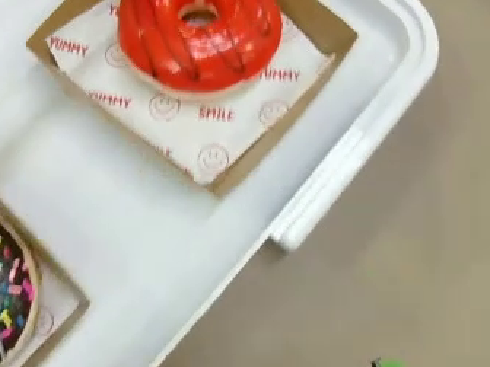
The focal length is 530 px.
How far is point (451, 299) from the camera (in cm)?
29.9
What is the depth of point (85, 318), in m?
0.281
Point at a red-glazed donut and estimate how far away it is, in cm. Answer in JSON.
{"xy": [188, 56], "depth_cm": 26.9}
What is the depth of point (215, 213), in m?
0.293
